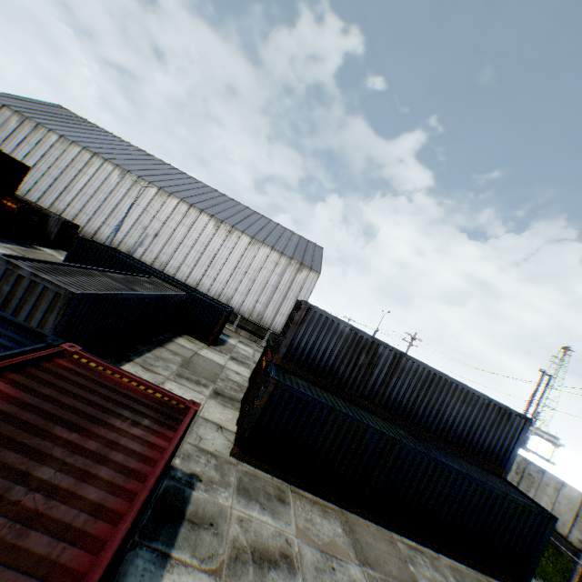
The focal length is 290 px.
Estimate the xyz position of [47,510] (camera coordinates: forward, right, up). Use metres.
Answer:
(2.47, -2.07, -1.87)

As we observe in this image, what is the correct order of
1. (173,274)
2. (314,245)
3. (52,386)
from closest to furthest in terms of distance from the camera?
(52,386)
(173,274)
(314,245)

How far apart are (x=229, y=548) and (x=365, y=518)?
19.6 ft

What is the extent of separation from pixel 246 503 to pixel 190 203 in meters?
35.6

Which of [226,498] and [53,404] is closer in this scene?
[53,404]

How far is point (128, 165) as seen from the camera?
37812 millimetres

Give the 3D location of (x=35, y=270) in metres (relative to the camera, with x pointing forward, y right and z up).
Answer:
(8.65, -7.61, 0.61)

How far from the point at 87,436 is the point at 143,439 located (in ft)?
2.20

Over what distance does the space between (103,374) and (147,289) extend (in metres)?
10.8

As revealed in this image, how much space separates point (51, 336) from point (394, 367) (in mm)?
12273

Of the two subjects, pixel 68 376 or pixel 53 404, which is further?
pixel 68 376

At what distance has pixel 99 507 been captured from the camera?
274 centimetres

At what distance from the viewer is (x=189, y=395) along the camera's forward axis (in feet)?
41.9

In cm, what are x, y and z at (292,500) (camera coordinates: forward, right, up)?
(925, 4, -666)

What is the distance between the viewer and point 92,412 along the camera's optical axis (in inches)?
155

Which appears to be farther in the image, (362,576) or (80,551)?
(362,576)

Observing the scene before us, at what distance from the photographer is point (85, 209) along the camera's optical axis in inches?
1351

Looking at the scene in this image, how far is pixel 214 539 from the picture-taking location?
257 inches

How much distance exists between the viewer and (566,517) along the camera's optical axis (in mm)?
17734

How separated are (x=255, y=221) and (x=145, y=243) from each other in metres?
15.6

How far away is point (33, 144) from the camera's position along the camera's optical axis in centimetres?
3472

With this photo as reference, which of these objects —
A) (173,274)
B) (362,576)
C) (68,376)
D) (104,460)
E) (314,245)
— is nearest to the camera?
(104,460)

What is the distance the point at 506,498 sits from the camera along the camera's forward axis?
10.9 meters
